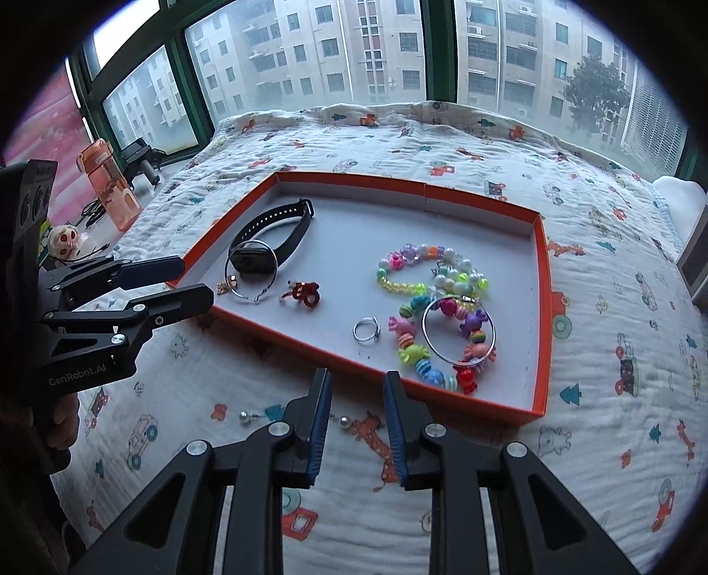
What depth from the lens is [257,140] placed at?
461 millimetres

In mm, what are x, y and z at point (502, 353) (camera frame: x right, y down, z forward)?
(98, 32, 162)

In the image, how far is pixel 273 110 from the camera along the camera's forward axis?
470 mm

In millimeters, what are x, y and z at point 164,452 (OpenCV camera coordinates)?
(-140, 108, 141)

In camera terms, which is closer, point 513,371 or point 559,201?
point 513,371

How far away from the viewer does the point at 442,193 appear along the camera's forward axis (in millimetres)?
239

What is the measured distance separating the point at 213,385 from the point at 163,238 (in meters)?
0.271

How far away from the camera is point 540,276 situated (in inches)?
6.87

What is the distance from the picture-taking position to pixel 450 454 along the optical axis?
6.7 centimetres

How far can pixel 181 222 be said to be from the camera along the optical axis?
0.329 metres

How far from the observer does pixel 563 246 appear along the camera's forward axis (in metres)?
0.214

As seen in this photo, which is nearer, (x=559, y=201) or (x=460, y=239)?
(x=460, y=239)

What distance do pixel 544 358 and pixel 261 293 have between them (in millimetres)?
210

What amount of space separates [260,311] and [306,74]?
53.7 centimetres

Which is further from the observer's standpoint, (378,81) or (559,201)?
(378,81)

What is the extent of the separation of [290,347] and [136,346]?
0.098 m

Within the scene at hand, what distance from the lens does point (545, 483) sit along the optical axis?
0.049 m
